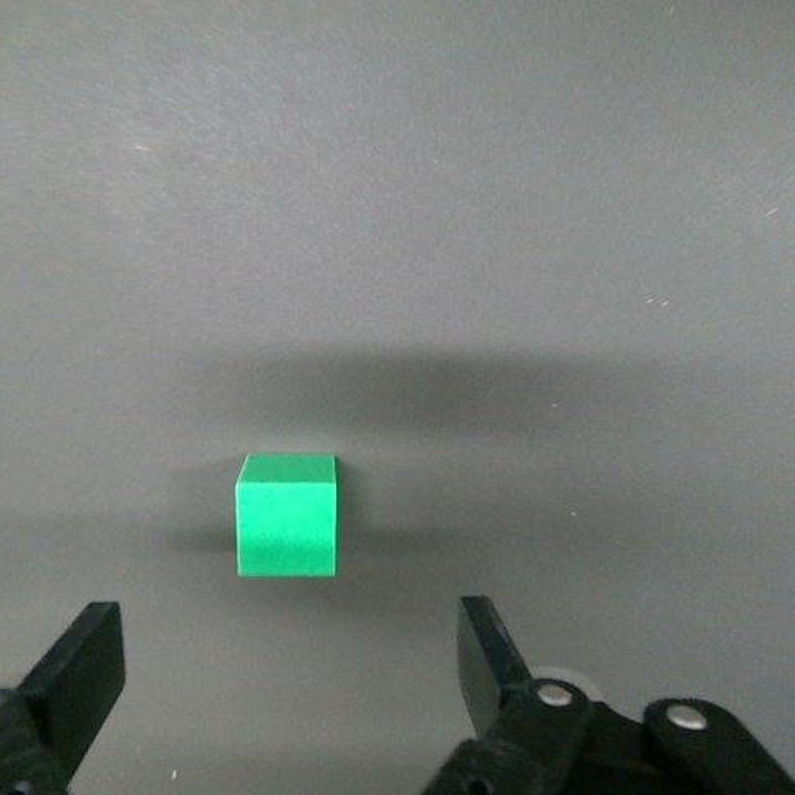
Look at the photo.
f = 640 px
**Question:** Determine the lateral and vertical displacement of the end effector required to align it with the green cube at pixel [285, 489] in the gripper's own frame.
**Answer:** 5 millimetres to the left, 30 millimetres up

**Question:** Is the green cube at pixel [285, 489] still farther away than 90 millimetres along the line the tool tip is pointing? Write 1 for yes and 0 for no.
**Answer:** 0

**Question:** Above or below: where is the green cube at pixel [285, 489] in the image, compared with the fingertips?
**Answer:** above

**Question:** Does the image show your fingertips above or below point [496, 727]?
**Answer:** above

